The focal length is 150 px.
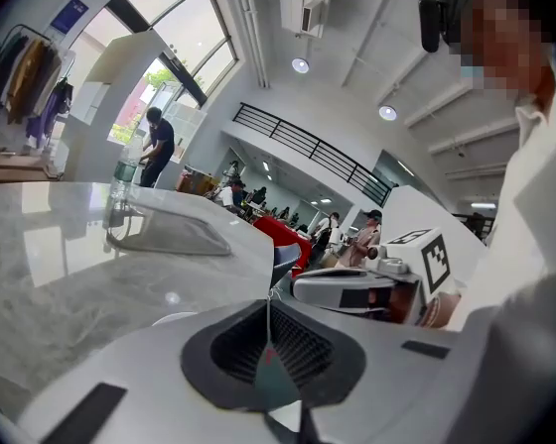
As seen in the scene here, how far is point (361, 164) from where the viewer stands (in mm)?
4700

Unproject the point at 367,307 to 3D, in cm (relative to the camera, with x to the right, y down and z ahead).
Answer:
(9.6, 9.0, 13.4)

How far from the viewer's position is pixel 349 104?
4342 millimetres

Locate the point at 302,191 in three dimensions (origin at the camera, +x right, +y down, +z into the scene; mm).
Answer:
(1016, -1258, 6142)

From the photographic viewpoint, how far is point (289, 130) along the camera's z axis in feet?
15.083

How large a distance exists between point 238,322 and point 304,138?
543.6 centimetres

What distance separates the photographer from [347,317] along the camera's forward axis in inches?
2.81

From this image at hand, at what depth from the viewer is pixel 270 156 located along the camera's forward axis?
4795 mm

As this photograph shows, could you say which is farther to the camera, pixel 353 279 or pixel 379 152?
pixel 379 152

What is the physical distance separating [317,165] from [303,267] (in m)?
3.893

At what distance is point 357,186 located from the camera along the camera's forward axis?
4853 mm

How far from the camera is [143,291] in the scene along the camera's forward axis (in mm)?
177

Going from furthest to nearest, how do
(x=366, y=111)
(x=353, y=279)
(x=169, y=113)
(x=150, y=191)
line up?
(x=366, y=111)
(x=169, y=113)
(x=150, y=191)
(x=353, y=279)

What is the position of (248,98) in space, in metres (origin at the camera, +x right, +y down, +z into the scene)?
(-0.990, -4.527, 4.491)

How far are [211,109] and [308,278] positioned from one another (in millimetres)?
5107

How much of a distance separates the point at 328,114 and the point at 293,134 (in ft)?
4.813

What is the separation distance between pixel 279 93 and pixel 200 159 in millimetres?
3668

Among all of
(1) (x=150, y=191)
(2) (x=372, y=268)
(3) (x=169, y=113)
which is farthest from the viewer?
(3) (x=169, y=113)

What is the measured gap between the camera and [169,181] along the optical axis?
2.525 meters

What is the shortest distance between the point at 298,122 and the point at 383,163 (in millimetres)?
3432

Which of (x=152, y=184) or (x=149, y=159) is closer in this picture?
(x=149, y=159)

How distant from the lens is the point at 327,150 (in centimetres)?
465.5
